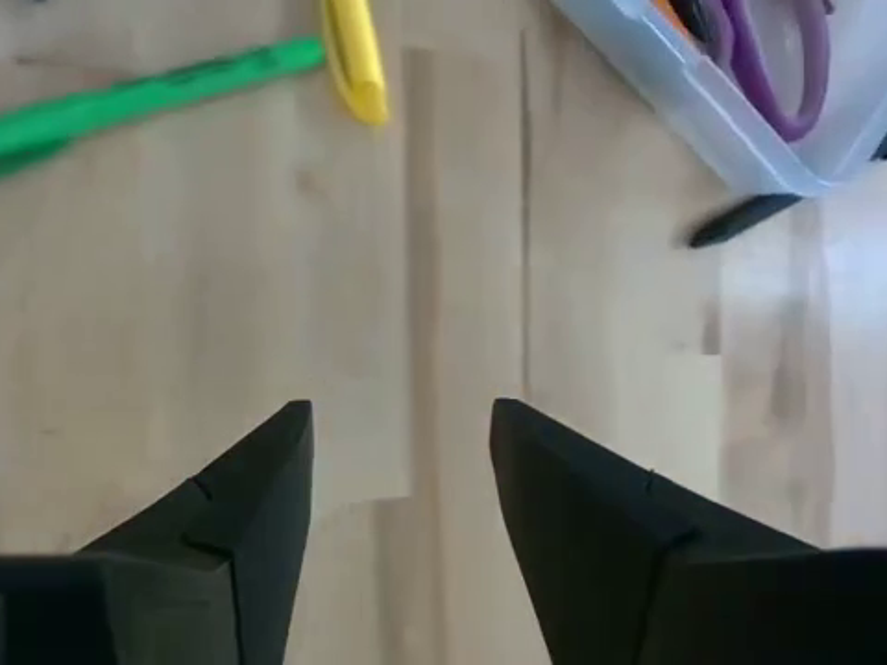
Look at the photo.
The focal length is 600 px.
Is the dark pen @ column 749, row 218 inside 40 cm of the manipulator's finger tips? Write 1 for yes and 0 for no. 1
